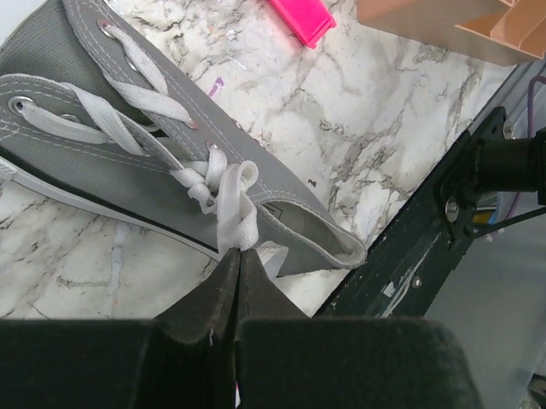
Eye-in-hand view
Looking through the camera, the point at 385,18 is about 309 millimetres away.
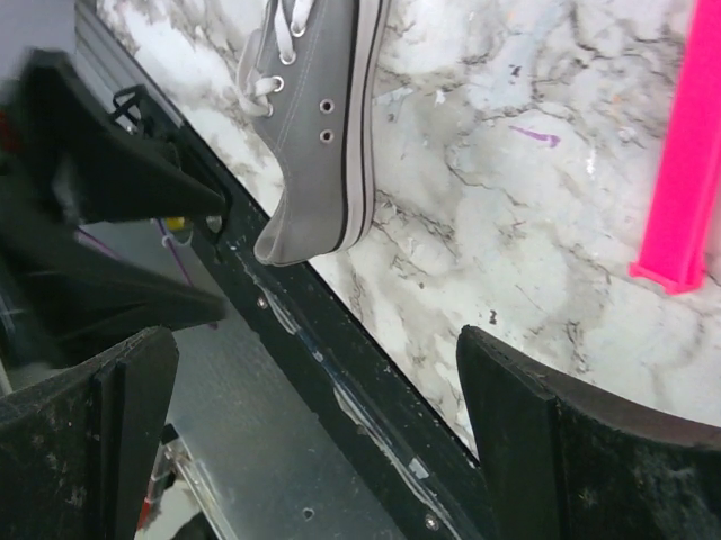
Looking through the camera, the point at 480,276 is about 295 millimetres away.
